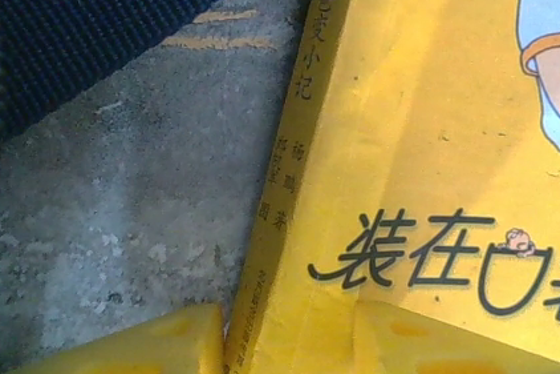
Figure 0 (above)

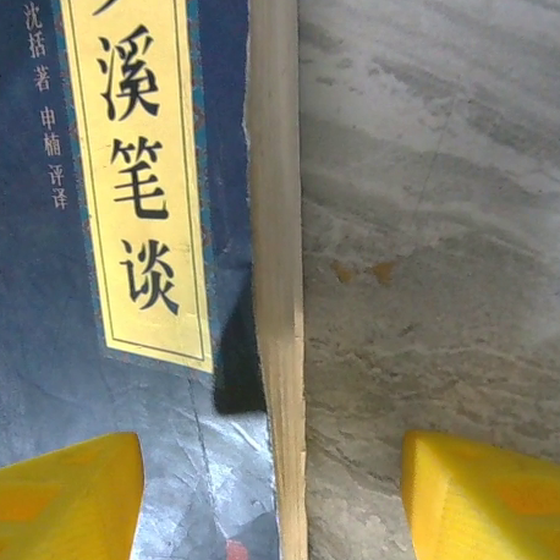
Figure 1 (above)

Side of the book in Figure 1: left.
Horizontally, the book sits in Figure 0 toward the right.
